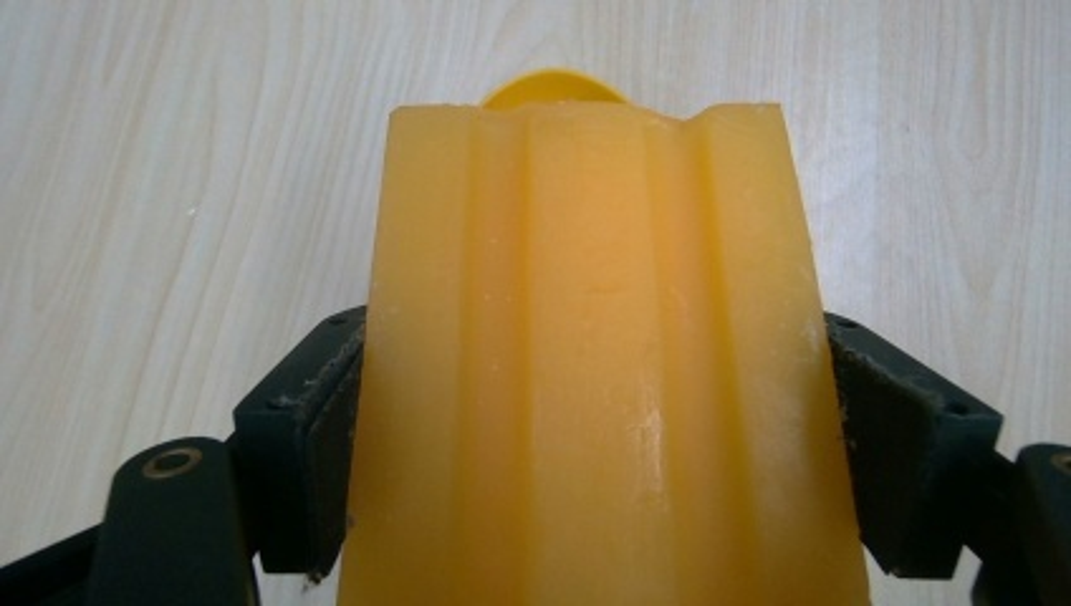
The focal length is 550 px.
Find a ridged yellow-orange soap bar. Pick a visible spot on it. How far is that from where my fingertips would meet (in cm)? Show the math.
Where the fingertips would meet: at (585, 334), depth ≈ 11.2 cm
Ridged yellow-orange soap bar: at (599, 465), depth ≈ 7.4 cm
Ahead = object depth - fingertip depth = 7.4 - 11.2 = -3.8 cm
Right of the fingertips ≈ -0.2 cm
Down from the fingertips ≈ 1.6 cm
Total distance = sqrt(ahead^2 + right^2 + down^2) = sqrt((-3.8)^2 + (-0.2)^2 + 1.6^2) = 4.1 cm
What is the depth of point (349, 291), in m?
0.210
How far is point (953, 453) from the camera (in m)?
0.064
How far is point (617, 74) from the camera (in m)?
0.221
